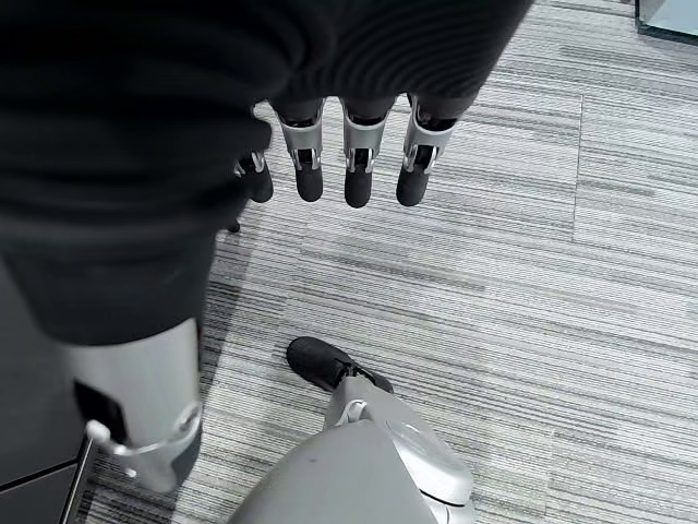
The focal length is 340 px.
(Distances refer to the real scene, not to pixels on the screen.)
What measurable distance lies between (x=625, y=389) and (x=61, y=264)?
2.340 ft

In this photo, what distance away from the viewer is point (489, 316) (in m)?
0.574

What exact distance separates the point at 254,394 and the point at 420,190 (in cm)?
49.0

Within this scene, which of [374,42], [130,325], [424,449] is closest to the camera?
[374,42]

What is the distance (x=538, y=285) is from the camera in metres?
0.581

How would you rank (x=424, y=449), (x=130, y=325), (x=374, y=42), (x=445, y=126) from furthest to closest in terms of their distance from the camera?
(x=424, y=449)
(x=445, y=126)
(x=130, y=325)
(x=374, y=42)

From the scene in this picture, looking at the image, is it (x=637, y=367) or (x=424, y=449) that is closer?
(x=424, y=449)

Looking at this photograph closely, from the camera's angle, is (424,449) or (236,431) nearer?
(424,449)

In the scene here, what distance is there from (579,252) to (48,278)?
707 millimetres

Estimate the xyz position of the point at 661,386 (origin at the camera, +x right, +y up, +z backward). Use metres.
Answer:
(0.512, -0.168, -0.531)

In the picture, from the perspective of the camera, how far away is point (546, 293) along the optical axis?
0.577m

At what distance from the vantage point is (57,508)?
333mm

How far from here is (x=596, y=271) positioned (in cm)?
58.0

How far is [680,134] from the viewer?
621 millimetres

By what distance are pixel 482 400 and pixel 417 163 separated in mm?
503

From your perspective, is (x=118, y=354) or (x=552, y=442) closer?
(x=118, y=354)

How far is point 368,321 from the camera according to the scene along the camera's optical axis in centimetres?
58.3

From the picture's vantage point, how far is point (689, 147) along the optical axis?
2.017ft

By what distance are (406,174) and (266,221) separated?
50.4cm

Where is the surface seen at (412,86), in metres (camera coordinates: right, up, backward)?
(0.017, 0.042, -0.075)

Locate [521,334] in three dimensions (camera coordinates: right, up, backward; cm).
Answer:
(31.0, -9.1, -56.5)

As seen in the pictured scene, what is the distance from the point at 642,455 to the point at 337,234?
23.07 inches

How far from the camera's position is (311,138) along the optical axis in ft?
0.458
